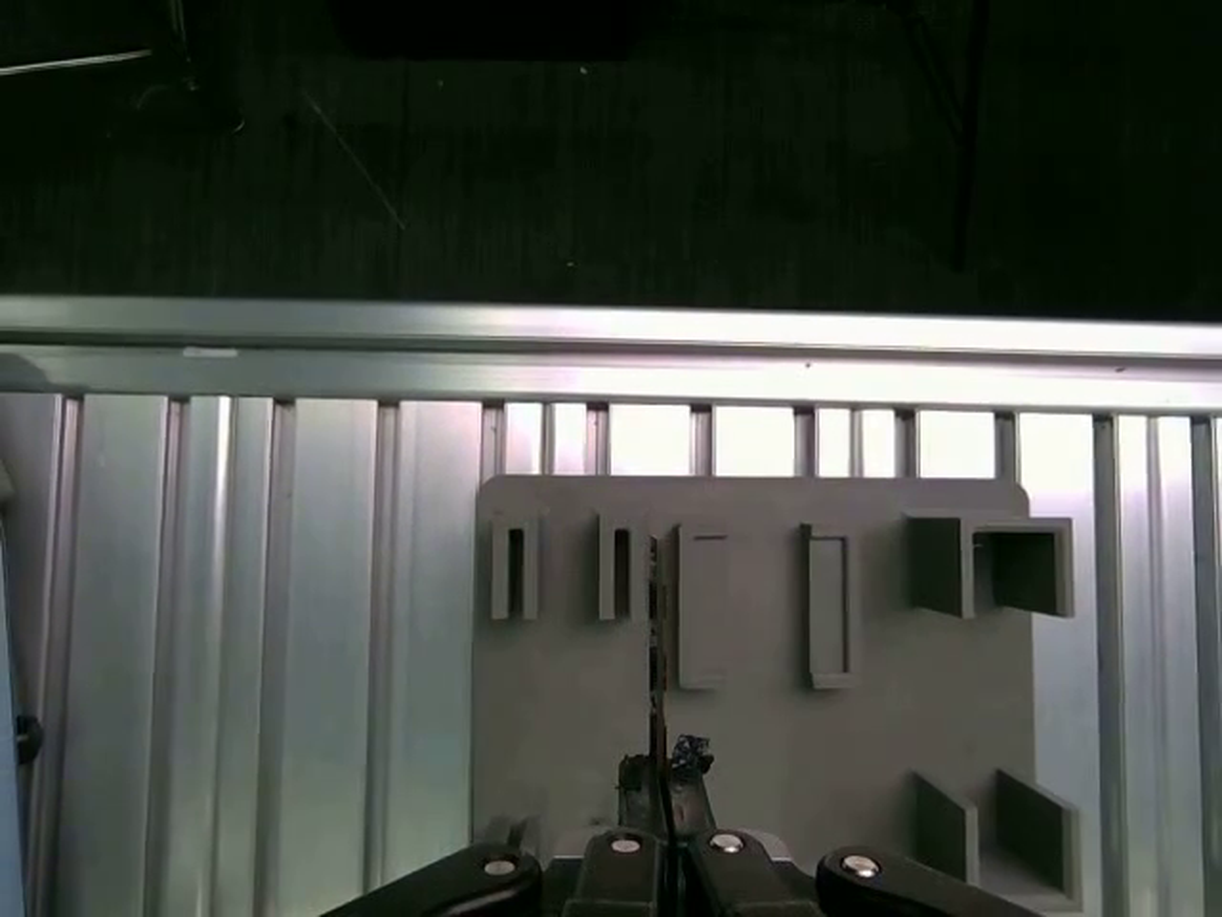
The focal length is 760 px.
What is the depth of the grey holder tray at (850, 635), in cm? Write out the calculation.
Physical span ≈ 20.7 cm
Edge pixels: (474, 690), (1031, 694)
Apparent span = √((1031 - 474)² + (694 - 690)²) = 557 px
Depth = focal length × physical span / apparent span = 760 × 20.7 / 557 = 28.2 cm
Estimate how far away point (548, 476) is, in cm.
27.8
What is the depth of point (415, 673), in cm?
27.8
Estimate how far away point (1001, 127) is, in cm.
113.9
